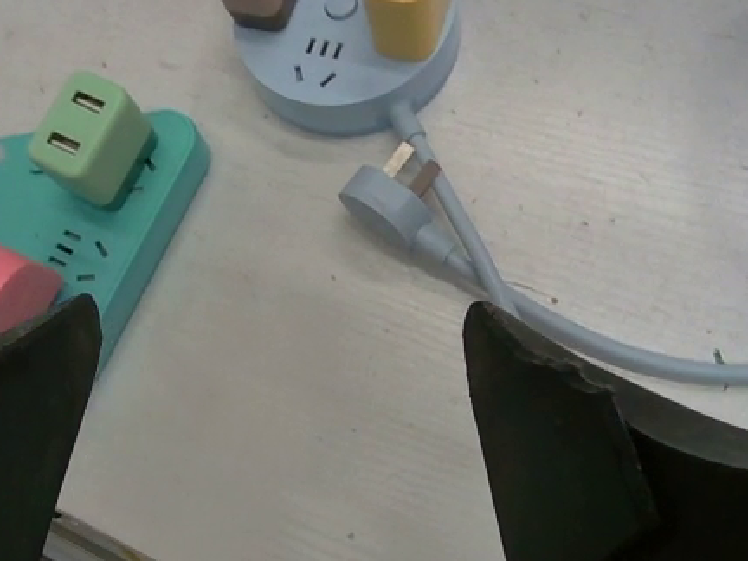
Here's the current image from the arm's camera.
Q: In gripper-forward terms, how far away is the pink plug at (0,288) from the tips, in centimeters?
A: 4.8 cm
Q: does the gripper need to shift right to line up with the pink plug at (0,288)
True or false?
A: false
